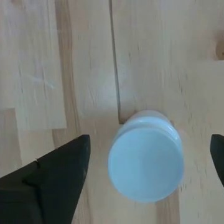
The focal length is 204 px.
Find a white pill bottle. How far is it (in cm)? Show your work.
Pixel: (145, 163)
Edge pixels: (108, 155), (183, 155)
Size in pixels = 183 - 108 = 75 px
Real size ~ 3.5 cm
Depth = focal length * real size / size in pixels = 204 * 3.5 / 75 = 9.5 cm
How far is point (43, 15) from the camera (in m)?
0.167
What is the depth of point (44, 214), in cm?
6.4
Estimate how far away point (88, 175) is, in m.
0.181
